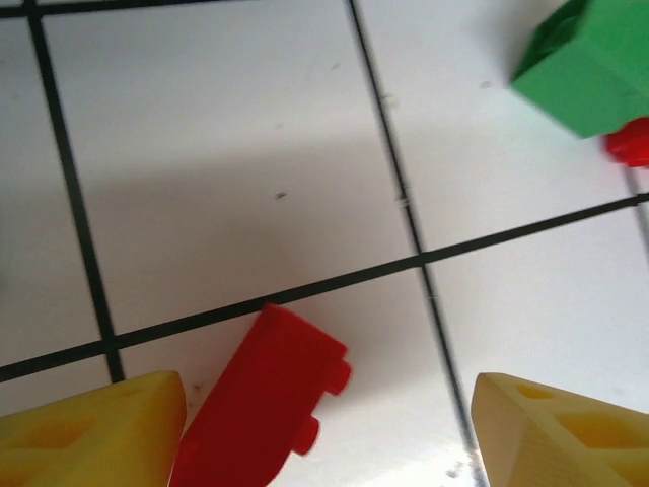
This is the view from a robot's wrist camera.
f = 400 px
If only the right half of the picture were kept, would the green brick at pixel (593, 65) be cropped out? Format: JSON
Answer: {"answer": "no"}
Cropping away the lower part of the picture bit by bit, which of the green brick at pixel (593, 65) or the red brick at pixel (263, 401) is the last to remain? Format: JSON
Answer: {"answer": "the green brick"}
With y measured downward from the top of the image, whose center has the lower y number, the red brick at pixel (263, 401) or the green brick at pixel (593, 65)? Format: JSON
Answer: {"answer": "the green brick"}
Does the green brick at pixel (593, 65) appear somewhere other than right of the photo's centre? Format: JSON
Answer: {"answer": "no"}
